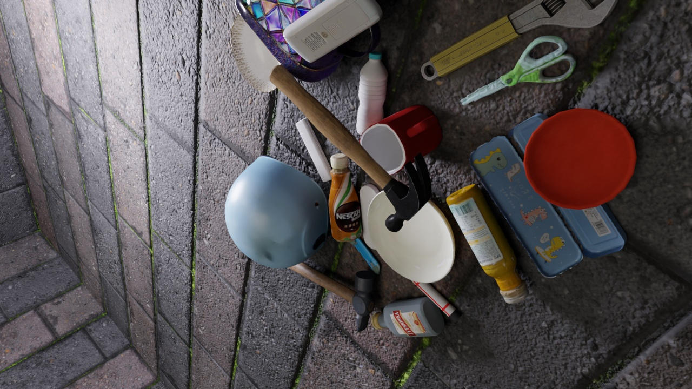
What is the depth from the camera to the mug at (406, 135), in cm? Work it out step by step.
Edge pixels: (371, 156), (436, 117)
Physical span across the line of sight ≈ 11.5 cm
Span in the image = √((436 − 371)² + (156 − 117)²) = 76 px
Focal length ≈ 500 px
Depth = focal length × physical span / span in the image = 500 × 11.5 / 76 = 75.7 cm
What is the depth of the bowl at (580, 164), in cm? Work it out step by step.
Edge pixels: (523, 159), (636, 158)
Physical span across the line of sight ≈ 13.9 cm
Span in the image = √((636 − 523)² + (159 − 158)²) = 113 px
Depth = focal length × physical span / span in the image = 500 × 13.9 / 113 = 61.5 cm
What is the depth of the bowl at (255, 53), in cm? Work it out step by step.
Edge pixels: (230, 32), (276, 87)
Physical span across the line of sight ≈ 13.1 cm
Span in the image = √((276 − 230)² + (87 − 32)²) = 72 px
Depth = focal length × physical span / span in the image = 500 × 13.1 / 72 = 91.0 cm
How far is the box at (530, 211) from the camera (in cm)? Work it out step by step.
Edge pixels: (521, 122), (609, 254)
Physical span across the line of sight ≈ 21.6 cm
Span in the image = √((609 − 521)² + (254 − 122)²) = 159 px
Depth = focal length × physical span / span in the image = 500 × 21.6 / 159 = 67.9 cm
